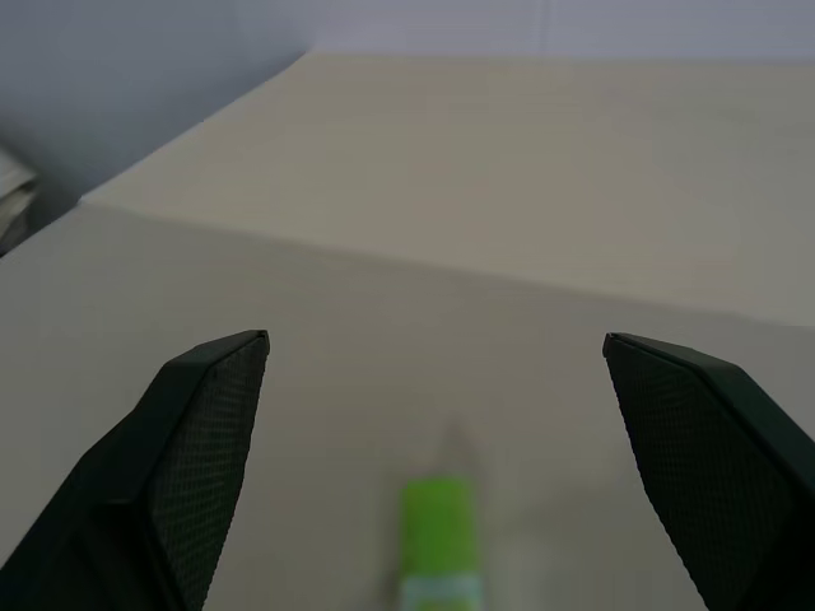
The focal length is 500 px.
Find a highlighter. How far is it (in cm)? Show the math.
Location: (442, 546)
Edges: (400, 543), (476, 543)
Size in pixels = 476 - 400 = 76 px
Real size ≈ 2.5 cm
Distance from the camera = focal length × real size / size in pixels = 500 × 2.5 / 76 = 16.4 cm
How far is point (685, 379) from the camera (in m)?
0.08
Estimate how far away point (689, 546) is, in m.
0.07
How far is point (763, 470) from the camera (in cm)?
6.1
